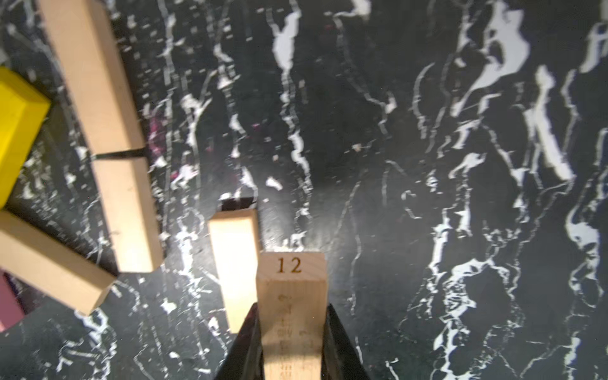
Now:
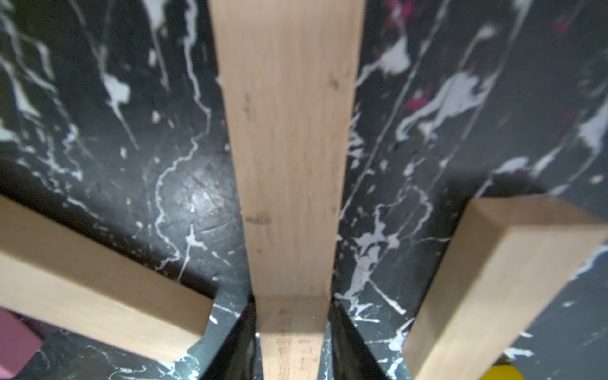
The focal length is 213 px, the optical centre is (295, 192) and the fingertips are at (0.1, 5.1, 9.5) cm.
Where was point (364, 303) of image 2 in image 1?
[197, 277]
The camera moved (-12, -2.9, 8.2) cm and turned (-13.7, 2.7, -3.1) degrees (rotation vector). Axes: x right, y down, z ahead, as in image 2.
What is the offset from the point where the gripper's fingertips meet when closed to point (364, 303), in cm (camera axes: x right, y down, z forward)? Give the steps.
In image 1: (197, 277)
Lens distortion: small
Without the rotation = (197, 277) rotated by (13.7, -2.7, 3.1) degrees = (188, 218)
Shift in x = 188 − 364 = -176 px
Pixels from centre = 188 − 295 = -107 px
Depth = (focal length × move right − pixels from centre × move ahead) / shift = (213 × (-12) − (-107) × 8.2) / (-176) = (-2556 − (-877.4)) / (-176) = -1678.6 / (-176) = 9.5 cm
Right of the camera ≈ 3.1 cm
Down from the camera ≈ 4.6 cm
Offset = (right, down, depth) − fingertips = (3.1, 4.6, 9.5) − (0.1, 5.1, 9.5) = (3.0, -0.5, 0.0) cm
Between the fingers? maybe
